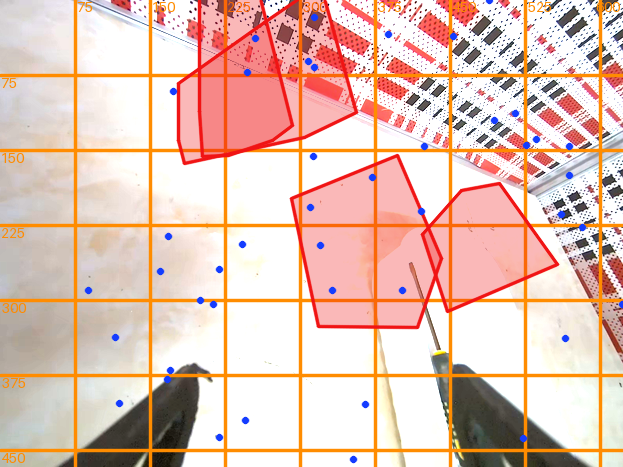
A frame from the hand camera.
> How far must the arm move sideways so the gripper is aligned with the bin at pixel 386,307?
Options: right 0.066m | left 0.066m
right 0.066m
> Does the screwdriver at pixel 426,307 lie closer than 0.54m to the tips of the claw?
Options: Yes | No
Yes
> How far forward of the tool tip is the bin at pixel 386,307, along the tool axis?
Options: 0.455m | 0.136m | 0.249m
0.136m
